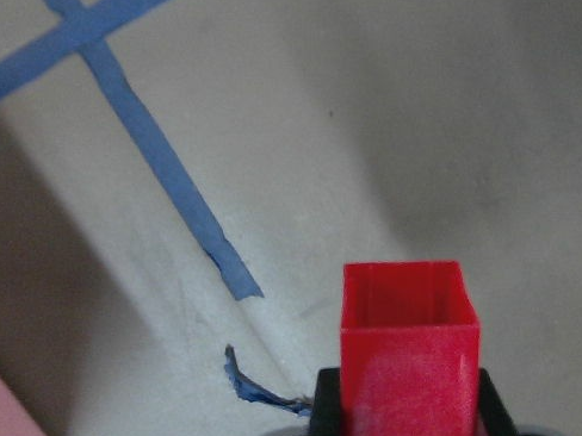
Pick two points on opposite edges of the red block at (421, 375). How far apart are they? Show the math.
Actual span ≈ 3.1 cm
Opposite edges: (341, 375), (477, 375)
Apparent span = 477 − 341 = 136 px
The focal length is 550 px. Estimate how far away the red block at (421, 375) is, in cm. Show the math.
Distance = focal length × actual span / apparent span = 550 × 3.1 / 136 = 12.5 cm
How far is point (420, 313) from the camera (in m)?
0.14
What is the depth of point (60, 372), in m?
0.21
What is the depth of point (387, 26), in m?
0.18
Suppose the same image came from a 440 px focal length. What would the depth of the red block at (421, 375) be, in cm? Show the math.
Distance = focal length × actual span / apparent span = 440 × 3.1 / 136 = 10.0 cm
